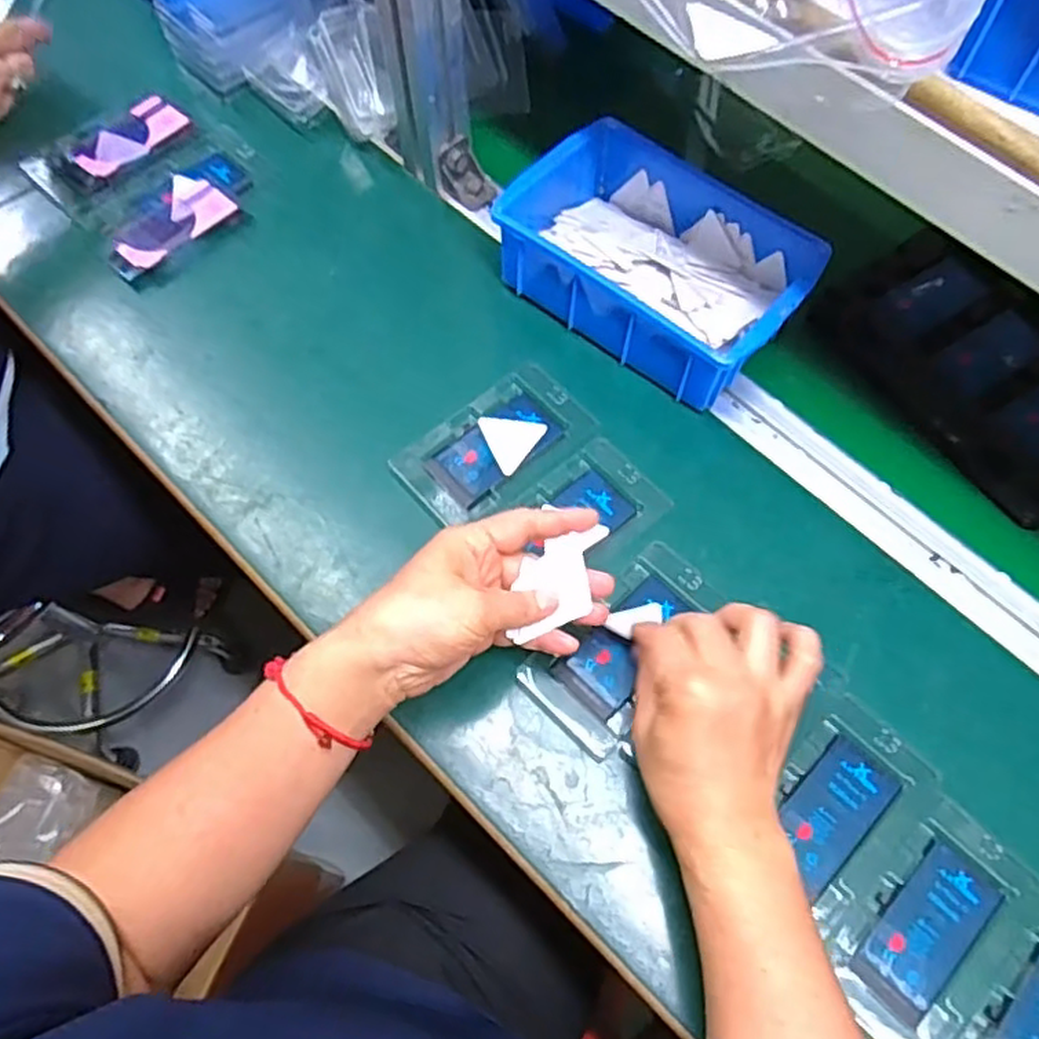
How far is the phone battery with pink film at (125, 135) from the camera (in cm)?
60.3
